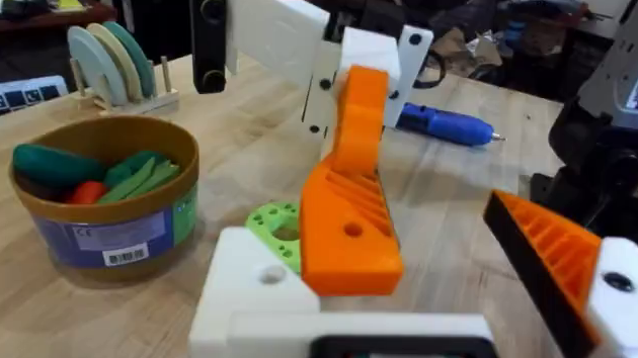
[request] Depth of the spot at pixel 360,167 from the viewer?
[reply] It's about 6.8 in away.
[request] Work out how far the spot at pixel 160,129 is from the spot at pixel 49,221.
[reply] approx 5.3 in
[request] Camera distance of the spot at pixel 49,221?
[reply] Estimated at 10.4 in.
[request] Which is the more faraway one, the spot at pixel 554,50 or the spot at pixel 160,129?
[reply] The spot at pixel 554,50.
